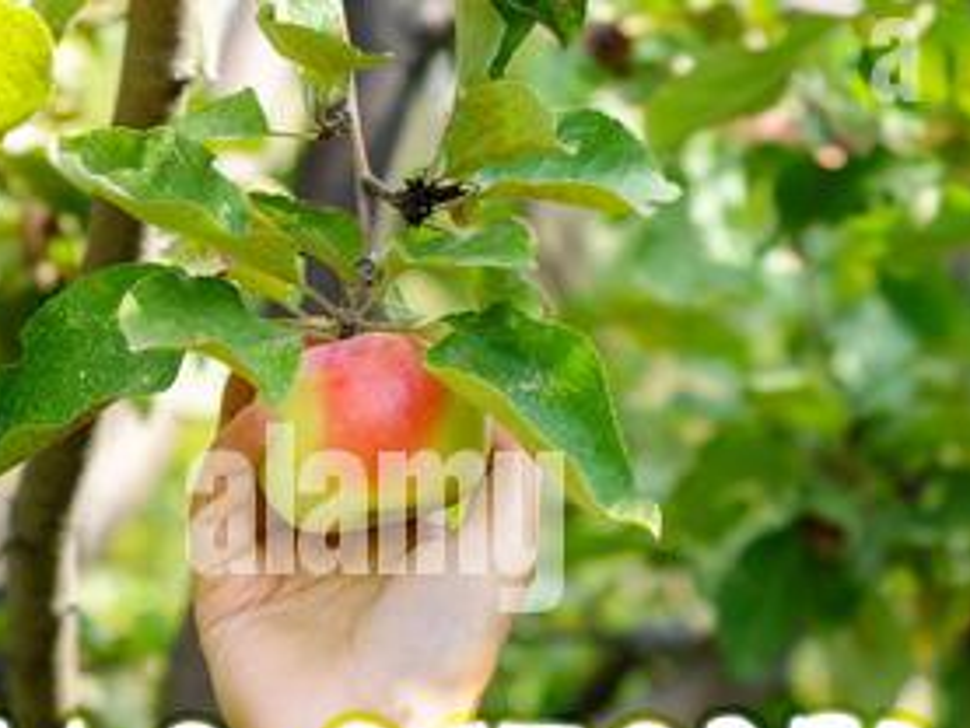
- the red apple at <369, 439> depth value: 41.6 inches.
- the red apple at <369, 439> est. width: 2.3 inches.
